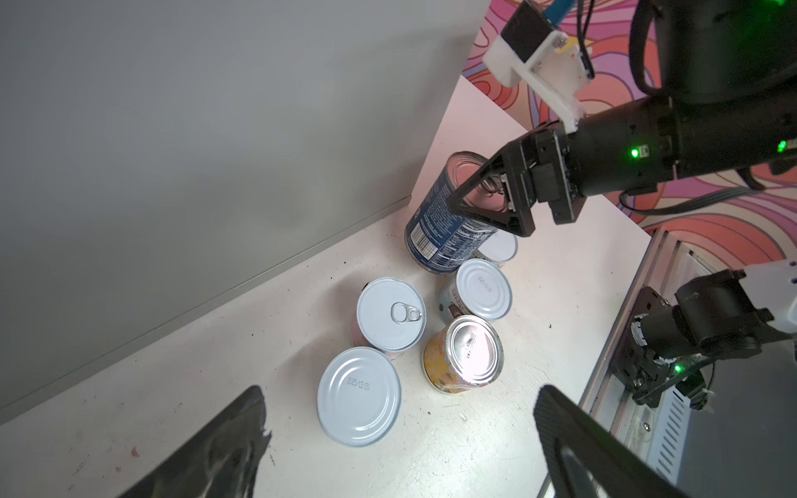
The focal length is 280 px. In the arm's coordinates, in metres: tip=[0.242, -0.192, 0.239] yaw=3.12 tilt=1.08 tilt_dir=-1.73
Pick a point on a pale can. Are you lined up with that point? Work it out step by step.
Pale can: at (358, 395)
Going straight down, the gripper lands at: (346, 431)
Offset right in the picture ~ 0.008 m
Offset up in the picture ~ 0.025 m
Picture right, in the arm's axes = (cos(yaw), sin(yaw)) = (cos(3.12), sin(3.12)) = (-1.000, 0.022)
Picture up, in the arm's axes = (-sin(yaw), cos(yaw)) = (-0.022, -1.000)
Move = offset right * picture right + offset up * picture up = 0.008 * (-1.000, 0.022) + 0.025 * (-0.022, -1.000) = (-0.009, -0.025) m
New position = tip + move = (0.242, -0.192) + (-0.009, -0.025) = (0.233, -0.217) m
Distance to move = sqrt((-0.009)**2 + (-0.025)**2) = 0.027 m
Lined up (within 0.02 m)? 0.027 >= 0.02, so no
